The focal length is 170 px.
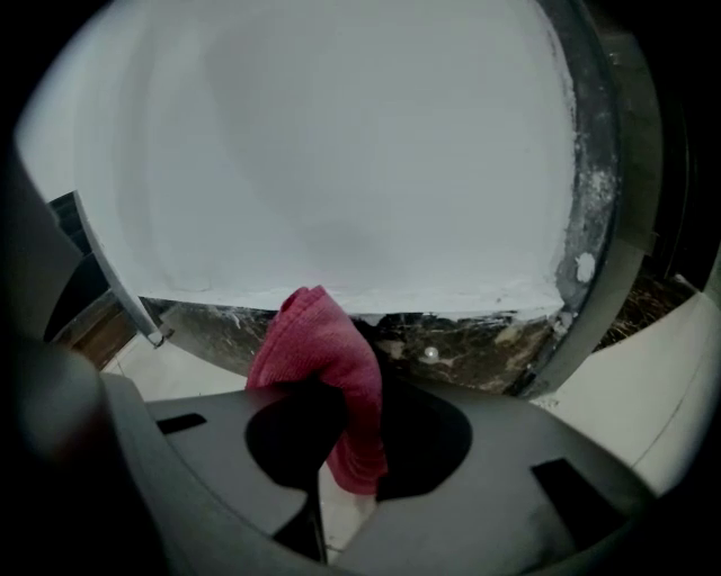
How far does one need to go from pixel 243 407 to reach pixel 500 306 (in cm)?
12.8

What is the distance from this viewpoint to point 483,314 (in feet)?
0.259

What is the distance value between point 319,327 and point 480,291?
0.285 feet

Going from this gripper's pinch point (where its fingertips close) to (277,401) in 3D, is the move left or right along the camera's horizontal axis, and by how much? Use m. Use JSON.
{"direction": "left", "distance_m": 0.027}

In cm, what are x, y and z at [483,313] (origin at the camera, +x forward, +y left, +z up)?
(7.9, -6.6, -1.7)

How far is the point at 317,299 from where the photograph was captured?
0.285ft

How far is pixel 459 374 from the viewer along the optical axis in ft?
0.308

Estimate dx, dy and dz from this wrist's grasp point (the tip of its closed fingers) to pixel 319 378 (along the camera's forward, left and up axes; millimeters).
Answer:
(-23, 16, 1)

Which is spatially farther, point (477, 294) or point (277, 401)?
point (477, 294)

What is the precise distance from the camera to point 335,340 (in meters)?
0.082

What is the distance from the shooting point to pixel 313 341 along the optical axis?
0.259ft

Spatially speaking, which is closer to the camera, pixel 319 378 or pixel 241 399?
pixel 241 399

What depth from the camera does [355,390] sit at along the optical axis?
81mm

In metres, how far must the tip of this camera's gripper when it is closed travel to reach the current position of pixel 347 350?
0.031

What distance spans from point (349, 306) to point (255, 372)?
64mm

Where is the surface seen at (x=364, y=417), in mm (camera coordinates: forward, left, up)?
(84, -2, -80)

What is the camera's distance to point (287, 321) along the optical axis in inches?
3.16

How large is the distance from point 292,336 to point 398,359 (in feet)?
0.249

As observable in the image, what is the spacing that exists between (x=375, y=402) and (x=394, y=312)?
52 mm

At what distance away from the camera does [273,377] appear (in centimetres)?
7.4

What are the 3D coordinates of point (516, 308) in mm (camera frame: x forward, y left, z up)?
(73, -85, -15)

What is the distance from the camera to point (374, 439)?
85 mm

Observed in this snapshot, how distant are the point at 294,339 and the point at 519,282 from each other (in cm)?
12.4
